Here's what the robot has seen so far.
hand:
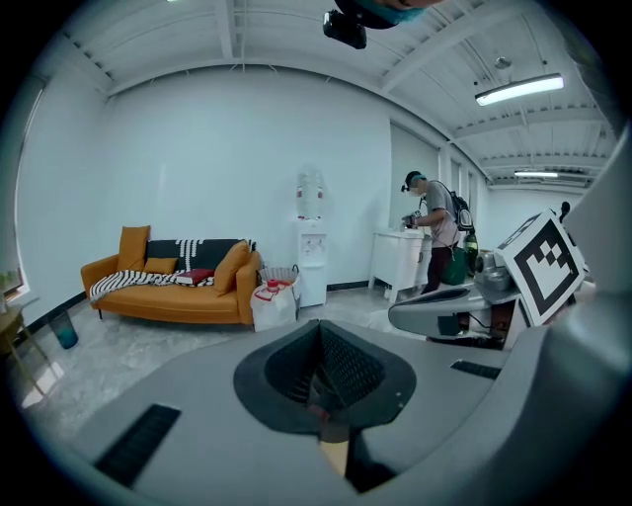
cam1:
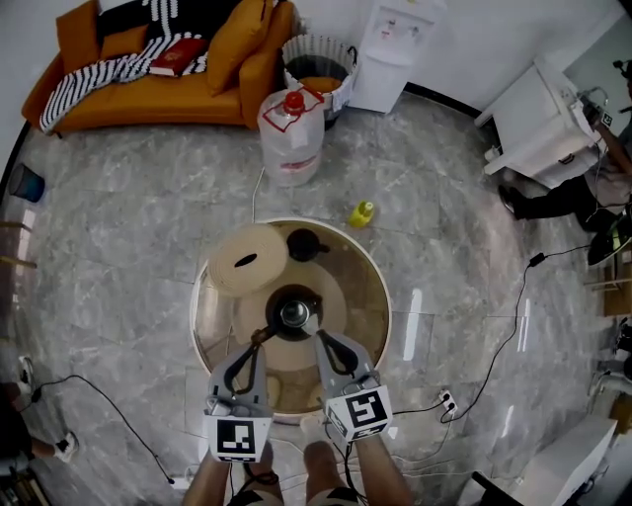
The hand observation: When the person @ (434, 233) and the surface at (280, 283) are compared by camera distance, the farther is the person @ (434, 233).
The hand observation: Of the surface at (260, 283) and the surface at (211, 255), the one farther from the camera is the surface at (211, 255).
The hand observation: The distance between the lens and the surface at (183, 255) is 1.20 metres.
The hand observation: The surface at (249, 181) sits 1.35 metres from the camera.
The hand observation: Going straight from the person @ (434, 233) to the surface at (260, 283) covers 1.60 metres.
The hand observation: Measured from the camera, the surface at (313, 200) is 1.33 metres away.
